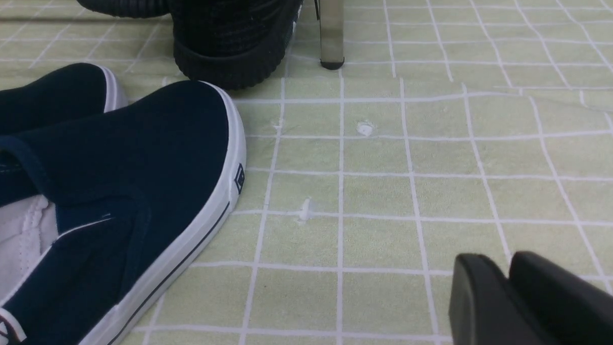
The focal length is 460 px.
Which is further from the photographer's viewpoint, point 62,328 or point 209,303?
point 209,303

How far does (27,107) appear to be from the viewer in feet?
1.012

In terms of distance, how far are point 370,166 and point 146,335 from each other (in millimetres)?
174

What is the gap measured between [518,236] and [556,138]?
9.9 cm

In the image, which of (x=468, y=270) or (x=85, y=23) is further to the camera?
(x=85, y=23)

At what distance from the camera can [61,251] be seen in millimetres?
207

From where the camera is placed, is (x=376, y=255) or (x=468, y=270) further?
(x=376, y=255)

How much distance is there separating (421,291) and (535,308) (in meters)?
0.158

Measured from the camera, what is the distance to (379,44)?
435 millimetres

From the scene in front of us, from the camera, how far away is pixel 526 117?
34.0 centimetres

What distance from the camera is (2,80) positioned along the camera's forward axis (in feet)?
1.317

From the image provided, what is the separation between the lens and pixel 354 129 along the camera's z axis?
1.131ft

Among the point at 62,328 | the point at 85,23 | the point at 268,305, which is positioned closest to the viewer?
the point at 62,328

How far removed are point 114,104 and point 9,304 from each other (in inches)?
7.01

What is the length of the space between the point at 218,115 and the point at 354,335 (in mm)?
166

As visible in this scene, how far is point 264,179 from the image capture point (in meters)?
0.312

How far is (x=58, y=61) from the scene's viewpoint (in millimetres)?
440

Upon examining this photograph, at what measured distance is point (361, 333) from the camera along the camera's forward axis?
0.229 metres

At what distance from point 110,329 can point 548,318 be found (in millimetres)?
202

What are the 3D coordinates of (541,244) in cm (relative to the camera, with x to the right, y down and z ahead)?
(13.5, 4.2, 26.3)

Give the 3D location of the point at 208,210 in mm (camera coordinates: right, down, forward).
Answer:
(-58, 23, 270)

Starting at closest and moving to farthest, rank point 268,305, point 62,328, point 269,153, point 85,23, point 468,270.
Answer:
point 468,270
point 62,328
point 268,305
point 269,153
point 85,23

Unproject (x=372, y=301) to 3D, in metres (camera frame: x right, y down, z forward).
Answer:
(0.035, 0.069, 0.242)
